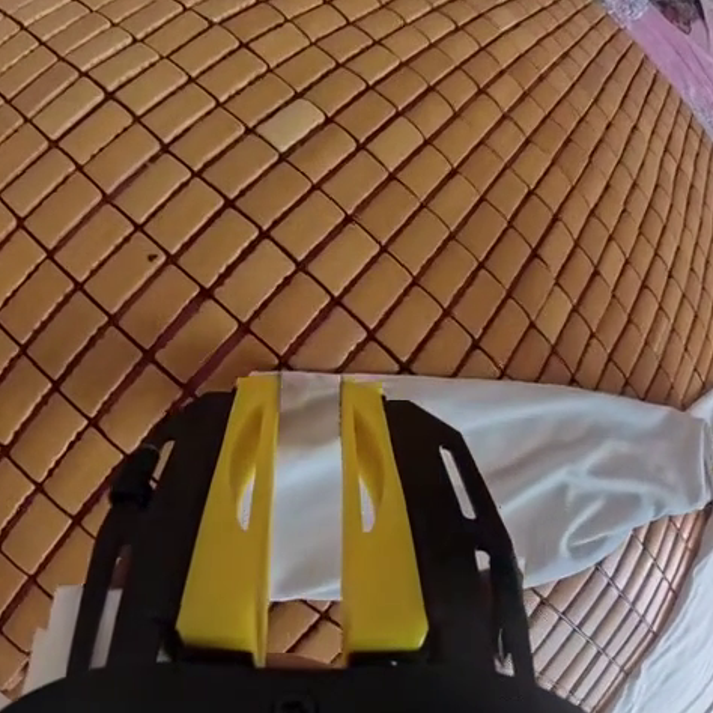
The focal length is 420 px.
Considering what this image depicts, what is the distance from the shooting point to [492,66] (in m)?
0.31

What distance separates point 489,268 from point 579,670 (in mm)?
345

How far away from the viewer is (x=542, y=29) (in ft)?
1.15

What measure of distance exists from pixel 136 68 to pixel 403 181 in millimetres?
182

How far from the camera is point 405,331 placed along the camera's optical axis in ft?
0.79

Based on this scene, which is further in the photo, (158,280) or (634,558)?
(634,558)

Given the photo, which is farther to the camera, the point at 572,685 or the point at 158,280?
the point at 572,685

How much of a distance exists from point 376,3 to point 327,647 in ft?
1.49

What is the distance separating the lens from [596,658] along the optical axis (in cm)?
28.8

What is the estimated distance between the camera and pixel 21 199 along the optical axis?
6.82 inches

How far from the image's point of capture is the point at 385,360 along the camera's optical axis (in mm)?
232

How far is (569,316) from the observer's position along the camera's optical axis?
295mm

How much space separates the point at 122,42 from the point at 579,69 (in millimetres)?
433

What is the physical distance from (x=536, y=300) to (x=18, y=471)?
1.080 feet

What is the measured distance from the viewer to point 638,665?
1.025ft

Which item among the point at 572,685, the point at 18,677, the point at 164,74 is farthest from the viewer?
the point at 572,685

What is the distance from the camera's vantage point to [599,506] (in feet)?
0.90

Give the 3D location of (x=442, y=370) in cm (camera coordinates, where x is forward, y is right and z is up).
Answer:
(24.5, 5.1, -0.8)

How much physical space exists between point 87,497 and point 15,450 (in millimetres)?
45

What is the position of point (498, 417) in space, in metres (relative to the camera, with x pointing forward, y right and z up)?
(0.245, 0.085, -0.036)

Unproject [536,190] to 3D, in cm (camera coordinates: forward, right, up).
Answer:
(29.8, 13.9, 12.7)

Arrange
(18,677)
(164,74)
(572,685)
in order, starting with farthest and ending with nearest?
(572,685)
(164,74)
(18,677)

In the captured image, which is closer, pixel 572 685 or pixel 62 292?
pixel 62 292
